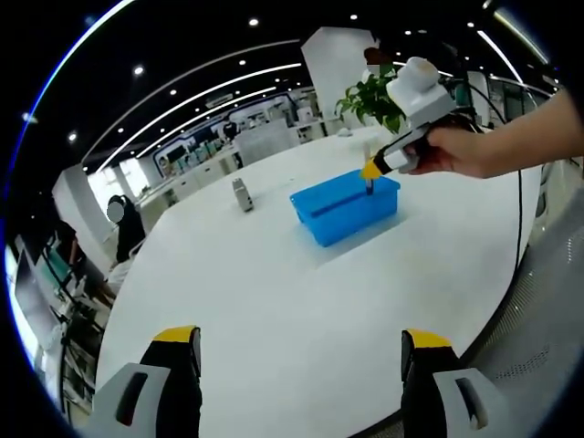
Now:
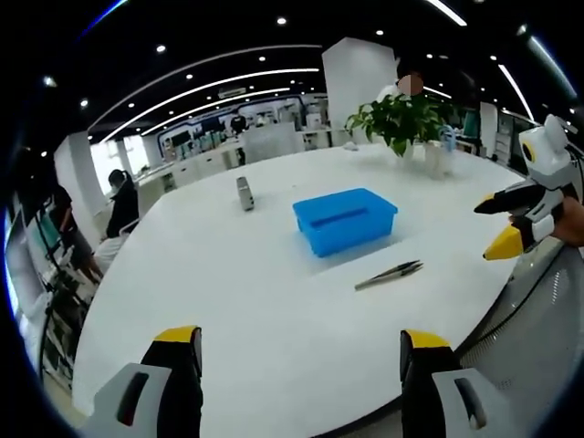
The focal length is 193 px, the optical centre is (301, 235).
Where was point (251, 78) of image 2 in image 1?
[235, 84]
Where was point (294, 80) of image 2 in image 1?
[278, 78]
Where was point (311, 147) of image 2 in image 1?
[306, 140]
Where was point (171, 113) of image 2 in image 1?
[162, 131]
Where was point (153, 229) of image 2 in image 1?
[158, 245]
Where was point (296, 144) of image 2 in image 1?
[291, 140]
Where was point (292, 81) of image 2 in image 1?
[277, 80]
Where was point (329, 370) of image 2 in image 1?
[345, 368]
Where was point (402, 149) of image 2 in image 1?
[396, 125]
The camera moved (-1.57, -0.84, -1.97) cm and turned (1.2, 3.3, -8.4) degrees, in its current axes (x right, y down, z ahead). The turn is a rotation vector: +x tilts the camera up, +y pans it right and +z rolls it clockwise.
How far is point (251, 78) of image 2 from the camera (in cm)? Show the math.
Match in image 1: (235, 84)
Lens distortion: too large to triangulate
Estimated depth ≈ 344.6 cm
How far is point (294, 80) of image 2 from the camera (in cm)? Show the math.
Match in image 1: (278, 78)
Lens distortion: too large to triangulate
Estimated depth ≈ 380.4 cm
